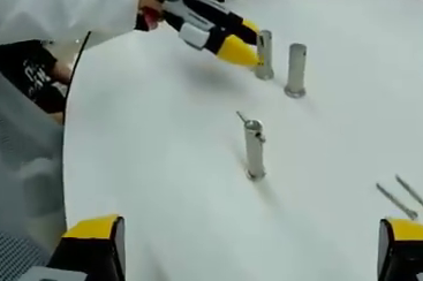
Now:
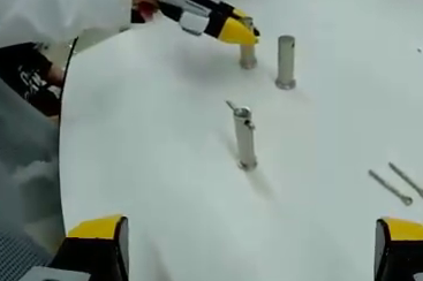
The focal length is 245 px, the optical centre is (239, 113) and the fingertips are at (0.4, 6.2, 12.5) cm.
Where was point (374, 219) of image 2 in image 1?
[377, 221]
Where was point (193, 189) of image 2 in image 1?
[199, 198]
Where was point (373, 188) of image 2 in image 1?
[379, 201]
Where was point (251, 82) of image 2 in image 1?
[260, 89]
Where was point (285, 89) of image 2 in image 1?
[294, 97]
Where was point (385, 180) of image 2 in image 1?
[392, 193]
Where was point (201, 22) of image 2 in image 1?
[201, 36]
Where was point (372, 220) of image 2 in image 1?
[376, 222]
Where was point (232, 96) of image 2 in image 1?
[241, 104]
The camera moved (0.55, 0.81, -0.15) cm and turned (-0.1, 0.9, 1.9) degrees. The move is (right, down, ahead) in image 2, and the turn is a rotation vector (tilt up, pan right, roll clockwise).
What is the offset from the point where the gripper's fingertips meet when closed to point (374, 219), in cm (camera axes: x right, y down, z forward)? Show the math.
Match in image 1: (377, 221)
Lens distortion: too large to triangulate
Depth ≈ 16.5 cm
Right of the camera ≈ 11.0 cm
Down from the camera ≈ 8.7 cm
Offset = (right, down, depth) - fingertips = (11.0, 8.7, 16.5) - (0.4, 6.2, 12.5) = (10.6, 2.5, 4.0) cm
Between the fingers? no
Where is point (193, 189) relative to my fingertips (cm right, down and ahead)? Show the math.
Match in image 1: (199, 198)
Lens distortion: small
With the camera's turn undone = (199, 198) rotated by (0.1, -0.9, -1.9) degrees = (198, 199)
Shift in y = 199 - 189 = 10 px
Pixels from centre = 199 - 113 = 86 px
Depth = (focal length × move down - pixels from centre × move ahead) / shift = (245 × 0.81 - 86 × (-0.15)) / 10 = (198.45 - (-12.9)) / 10 = 211.35 / 10 = 21.1 cm
Right of the camera ≈ -4.2 cm
Down from the camera ≈ 6.9 cm
Offset = (right, down, depth) - fingertips = (-4.2, 6.9, 21.1) - (0.4, 6.2, 12.5) = (-4.6, 0.7, 8.6) cm
Between the fingers? no
